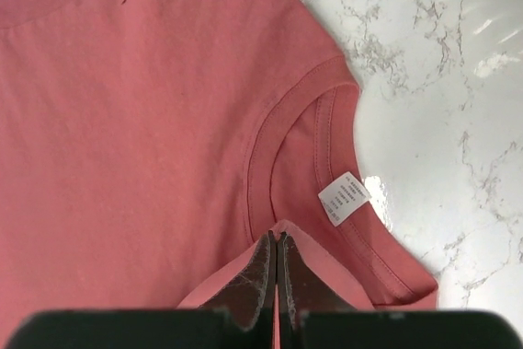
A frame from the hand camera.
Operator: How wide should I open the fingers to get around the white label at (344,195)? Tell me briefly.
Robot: 1.2 inches
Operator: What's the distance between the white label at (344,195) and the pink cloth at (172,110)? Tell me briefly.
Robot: I get 5.5 inches.
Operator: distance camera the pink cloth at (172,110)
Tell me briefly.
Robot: It's about 10.4 inches away.
